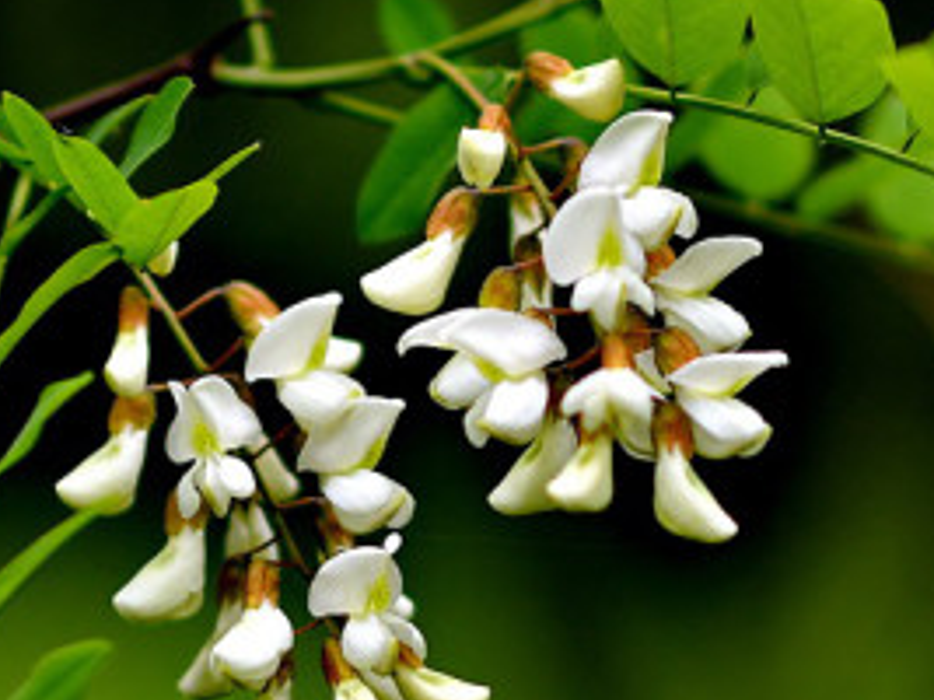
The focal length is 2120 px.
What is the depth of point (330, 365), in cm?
28.2
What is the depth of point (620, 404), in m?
0.259
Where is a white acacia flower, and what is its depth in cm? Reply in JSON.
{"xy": [491, 369], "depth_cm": 26.7}
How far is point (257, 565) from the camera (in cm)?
28.3
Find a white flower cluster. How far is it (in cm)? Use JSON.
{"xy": [257, 526], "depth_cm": 28.1}
